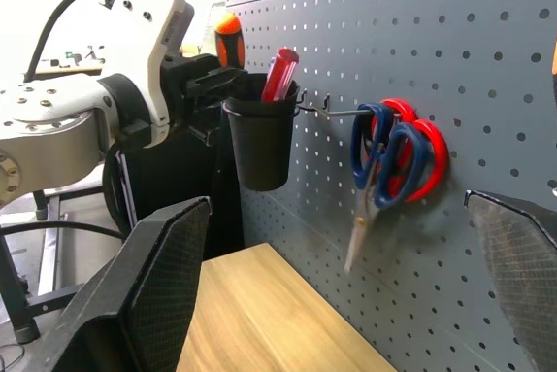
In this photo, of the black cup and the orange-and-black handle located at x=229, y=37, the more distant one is the black cup.
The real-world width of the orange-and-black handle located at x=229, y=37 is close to 2.4cm.
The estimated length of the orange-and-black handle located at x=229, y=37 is 4.5cm.
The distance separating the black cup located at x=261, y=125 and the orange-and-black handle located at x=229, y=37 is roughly 9.1cm.
